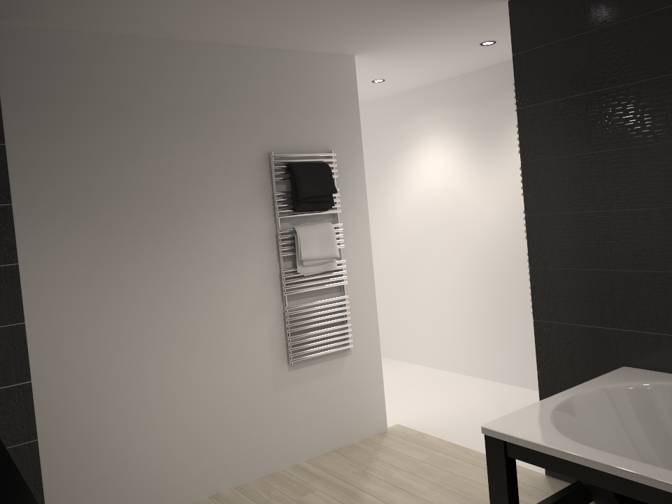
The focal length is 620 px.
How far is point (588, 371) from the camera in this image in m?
3.07

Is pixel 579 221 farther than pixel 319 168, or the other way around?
pixel 319 168

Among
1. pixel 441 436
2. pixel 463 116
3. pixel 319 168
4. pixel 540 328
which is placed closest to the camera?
pixel 540 328

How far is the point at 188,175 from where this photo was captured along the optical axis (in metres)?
3.40

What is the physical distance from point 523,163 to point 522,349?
6.87 feet

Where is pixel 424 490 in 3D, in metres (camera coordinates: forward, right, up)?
(3.33, 0.47, -1.26)

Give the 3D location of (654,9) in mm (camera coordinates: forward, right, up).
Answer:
(2599, 1354, 1030)

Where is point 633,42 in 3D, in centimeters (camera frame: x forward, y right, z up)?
(269, 131, 92)

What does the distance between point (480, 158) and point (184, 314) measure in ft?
9.07

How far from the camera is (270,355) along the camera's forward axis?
3711mm

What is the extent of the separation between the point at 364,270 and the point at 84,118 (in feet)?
6.41

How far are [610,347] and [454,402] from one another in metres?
1.91

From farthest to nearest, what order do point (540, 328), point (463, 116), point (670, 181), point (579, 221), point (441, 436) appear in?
point (463, 116)
point (441, 436)
point (540, 328)
point (579, 221)
point (670, 181)

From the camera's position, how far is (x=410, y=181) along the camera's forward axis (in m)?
5.66

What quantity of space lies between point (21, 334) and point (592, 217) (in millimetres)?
2755

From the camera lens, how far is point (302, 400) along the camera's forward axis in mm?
3841

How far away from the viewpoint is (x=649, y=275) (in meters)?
2.77

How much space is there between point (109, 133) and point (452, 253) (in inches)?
124

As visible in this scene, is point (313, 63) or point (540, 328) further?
point (313, 63)

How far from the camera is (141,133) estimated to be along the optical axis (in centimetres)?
325

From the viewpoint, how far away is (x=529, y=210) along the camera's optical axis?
3.23 meters

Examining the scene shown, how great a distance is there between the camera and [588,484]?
2.14 meters

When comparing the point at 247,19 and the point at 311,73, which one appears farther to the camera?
the point at 311,73
